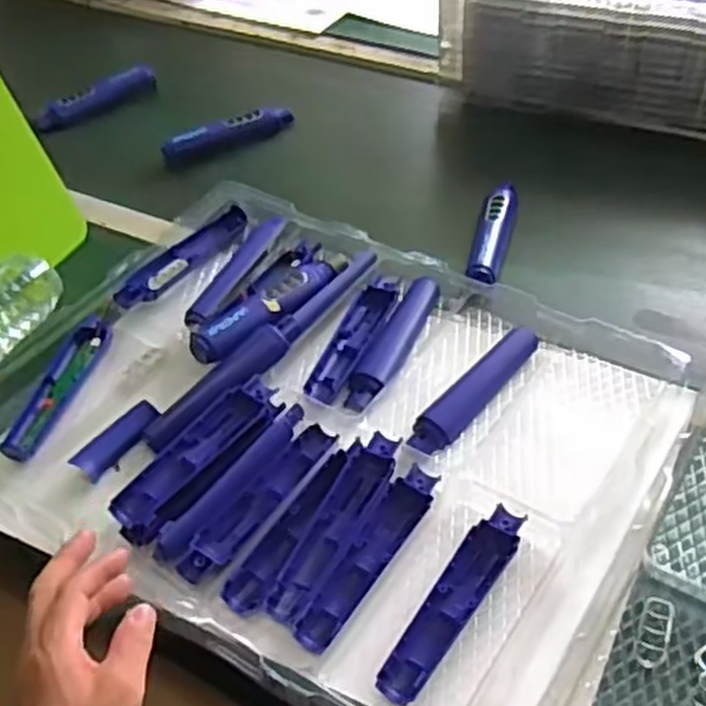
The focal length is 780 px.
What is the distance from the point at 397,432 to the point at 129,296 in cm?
32.0

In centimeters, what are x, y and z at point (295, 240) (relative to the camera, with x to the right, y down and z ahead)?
(-5.8, -11.6, 85.7)

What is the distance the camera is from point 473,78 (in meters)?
1.045

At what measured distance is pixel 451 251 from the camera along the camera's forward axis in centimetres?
94.4

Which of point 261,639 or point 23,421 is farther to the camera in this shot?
point 23,421

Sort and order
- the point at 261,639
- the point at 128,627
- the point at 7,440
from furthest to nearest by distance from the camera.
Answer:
the point at 7,440 > the point at 261,639 > the point at 128,627

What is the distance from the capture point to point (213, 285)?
0.821 metres

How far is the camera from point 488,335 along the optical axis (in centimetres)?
75.4

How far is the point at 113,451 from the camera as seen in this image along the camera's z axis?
2.244 ft

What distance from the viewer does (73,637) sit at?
47.5cm

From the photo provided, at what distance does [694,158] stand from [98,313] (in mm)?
746

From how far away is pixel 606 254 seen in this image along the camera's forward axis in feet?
2.831

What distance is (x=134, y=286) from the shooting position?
82.4 centimetres

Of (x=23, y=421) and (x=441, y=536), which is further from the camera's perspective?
(x=23, y=421)

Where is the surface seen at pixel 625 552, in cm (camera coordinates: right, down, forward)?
(20.3, 14.9, 55.6)

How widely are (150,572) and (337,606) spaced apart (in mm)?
146

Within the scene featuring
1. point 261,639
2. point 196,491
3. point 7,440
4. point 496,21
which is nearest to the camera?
point 261,639

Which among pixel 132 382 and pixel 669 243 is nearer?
pixel 132 382

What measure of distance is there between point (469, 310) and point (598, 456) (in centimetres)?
21.9

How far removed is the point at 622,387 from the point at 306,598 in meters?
0.344

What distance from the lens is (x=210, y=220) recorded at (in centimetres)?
90.9

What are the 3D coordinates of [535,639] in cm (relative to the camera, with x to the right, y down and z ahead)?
(13.2, 20.7, 53.7)

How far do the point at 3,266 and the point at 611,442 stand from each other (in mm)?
619
